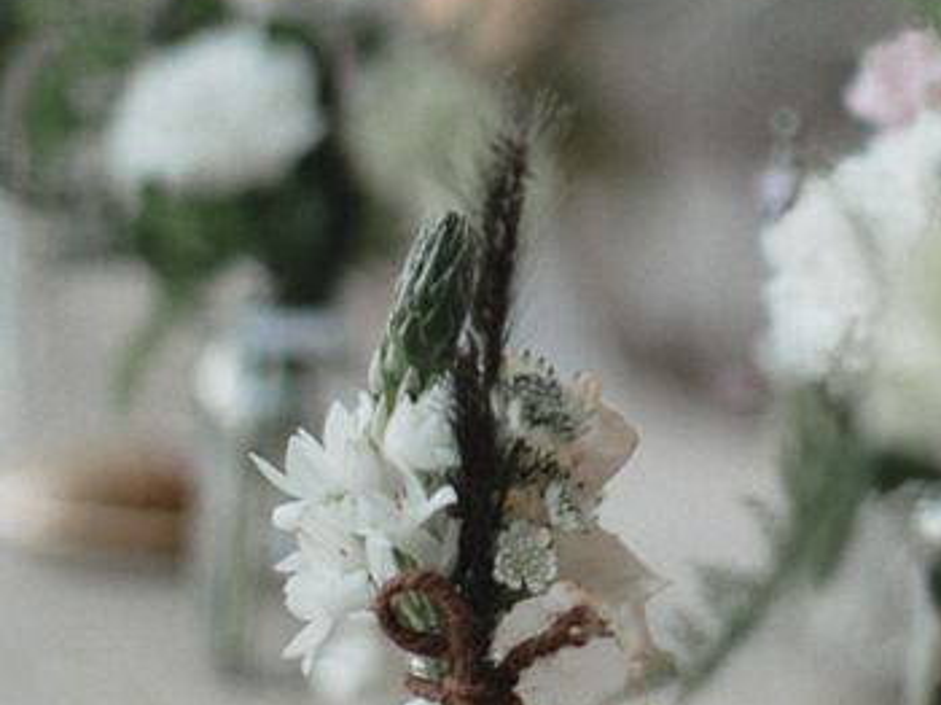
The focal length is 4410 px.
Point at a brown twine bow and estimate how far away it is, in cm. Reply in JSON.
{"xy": [498, 695], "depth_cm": 83.0}
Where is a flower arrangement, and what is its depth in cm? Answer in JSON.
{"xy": [469, 569], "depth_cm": 82.5}
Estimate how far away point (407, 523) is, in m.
0.82
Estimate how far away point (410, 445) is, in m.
0.82
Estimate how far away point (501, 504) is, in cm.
82.1
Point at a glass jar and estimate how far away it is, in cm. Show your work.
Location: (237, 496)
Edges: (235, 676), (275, 308)
Size in pixels = sqrt((275 - 235)**2 + (676 - 308)**2) = 370 px
Real size ~ 9.5 cm
Distance = focal length * real size / size in pixels = 4410 * 9.5 / 370 = 113.2 cm
